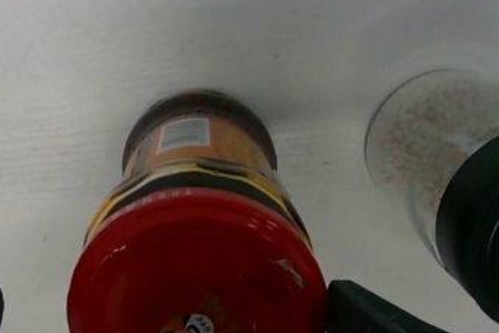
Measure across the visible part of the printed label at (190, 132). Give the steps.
Real size: about 1.7 cm
Opposite edges: (159, 138), (209, 130)
Size in the image = sqrt((209 - 159)^2 + (138 - 130)^2) = 51 px
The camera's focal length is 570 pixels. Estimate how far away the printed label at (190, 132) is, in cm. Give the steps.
Depth = focal length * real size / size in the image = 570 * 1.7 / 51 = 19.0 cm
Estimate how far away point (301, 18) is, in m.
0.237
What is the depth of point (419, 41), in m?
0.240
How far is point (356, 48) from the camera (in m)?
0.242
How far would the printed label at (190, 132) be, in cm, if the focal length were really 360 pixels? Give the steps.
Depth = focal length * real size / size in the image = 360 * 1.7 / 51 = 12.0 cm
